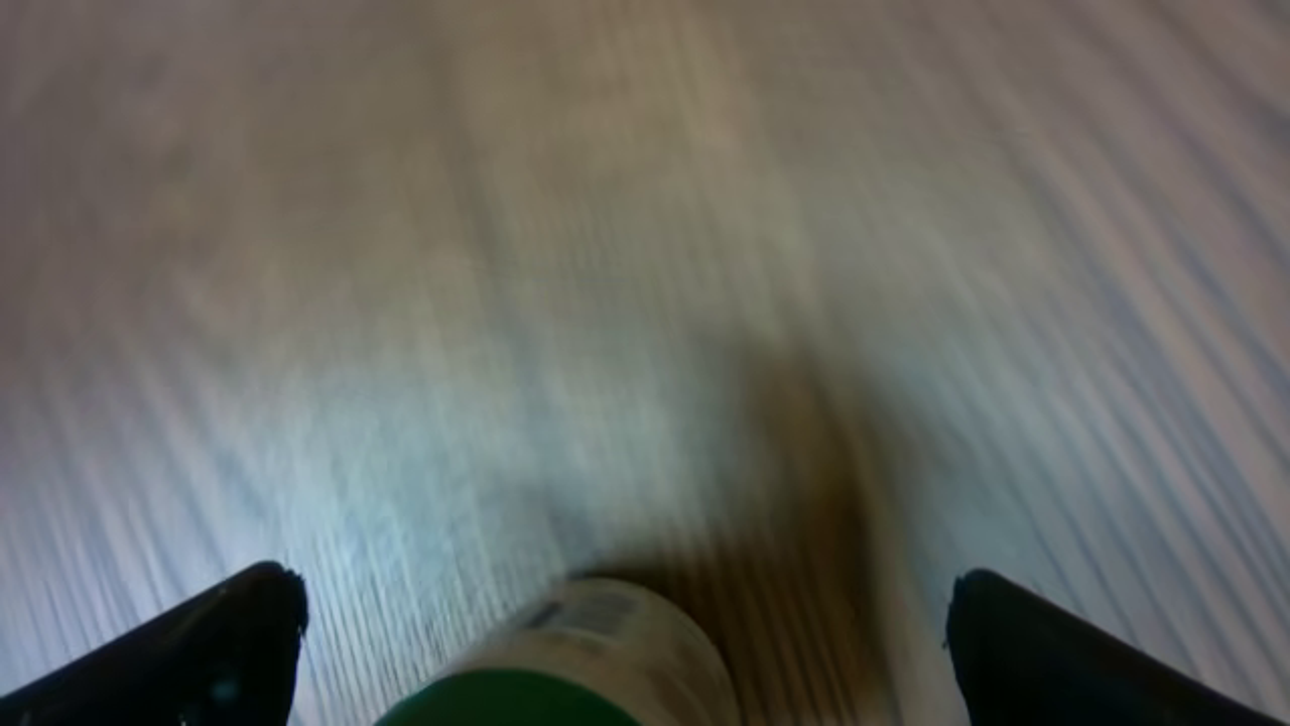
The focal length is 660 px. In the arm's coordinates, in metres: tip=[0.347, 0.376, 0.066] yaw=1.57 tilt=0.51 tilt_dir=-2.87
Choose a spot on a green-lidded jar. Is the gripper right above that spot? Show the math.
Green-lidded jar: at (601, 636)
Spot straight below the gripper: (683, 516)
Error right in the image ≈ -0.011 m
Error up in the image ≈ -0.016 m
Image right, in the arm's axes = (cos(yaw), sin(yaw)) = (cos(1.57), sin(1.57)) = (0.001, 1.000)
Image up, in the arm's axes = (-sin(yaw), cos(yaw)) = (-1.000, 0.001)
Move = error right · image right + error up · image up = -0.011 · (0.001, 1.000) + (-0.016) · (-1.000, 0.001) = (0.016, -0.011) m
Target = tip + move = (0.347, 0.376) + (0.016, -0.011) = (0.363, 0.365) m
Distance to move = √(0.016² + (-0.011)²) = 0.019 m
Lined up (within 0.02 m)? 0.019 < 0.02, so yes
